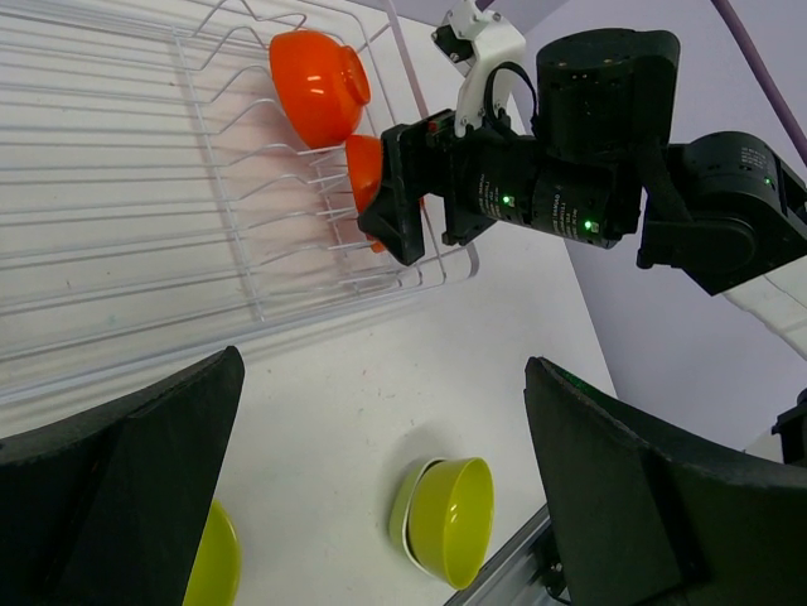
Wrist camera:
<question>To bring the rack seen at x=174, y=227 into line with the stationary gripper, toward which side of the picture should it be moved?</question>
<answer>Right.</answer>
<question>Moving the orange bowl seen at x=318, y=75 toward the rack seen at x=174, y=227: up or down, as seen in the picture?</question>
<answer>Down.</answer>
<question>Left or right: which way does the rack seen at x=174, y=227 travel to reach the orange bowl seen at x=318, y=75 in this shot?</question>
<answer>Right.</answer>
<question>Determine whether a 20 cm forward translation of the gripper leaves the fingertips short of the point level with the orange bowl seen at x=318, y=75.</question>
<answer>Yes.</answer>
